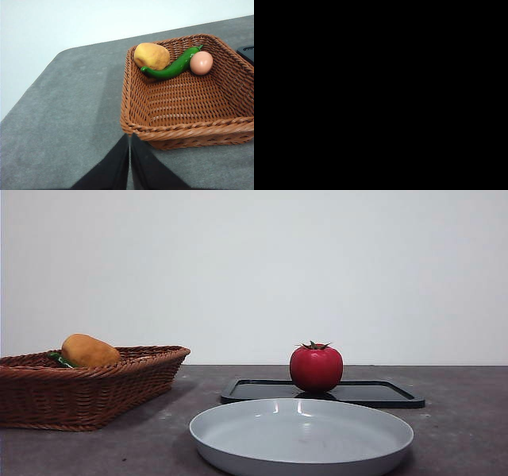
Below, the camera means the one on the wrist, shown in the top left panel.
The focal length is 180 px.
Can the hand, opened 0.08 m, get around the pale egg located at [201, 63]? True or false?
true

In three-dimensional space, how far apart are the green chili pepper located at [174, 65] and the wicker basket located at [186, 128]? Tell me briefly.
About 0.205 m.

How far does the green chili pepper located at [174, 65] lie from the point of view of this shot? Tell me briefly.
I'd say 0.371 m.

